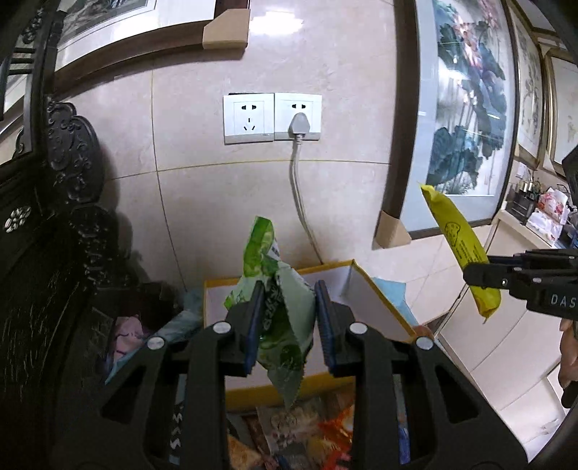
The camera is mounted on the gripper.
The actual distance between pixel <145, 76> and pixel <330, 416> is close to 63.4 cm.
Pixel <330, 416> has a depth from the camera of 25.7 cm.
From where the picture was taken, pixel <332, 216> is about 47.0 cm away.
The distance from the camera to pixel <177, 144> comes out to 32.5 cm.
Going straight from pixel <333, 196> to pixel <332, 216> covers 4.5 cm.
Measured in 3D, the distance from pixel <111, 177> to pixel <177, 144> is 15.2 cm.
The distance from the camera to pixel <333, 196> exceeds that to pixel <145, 76> by 20.0 cm.
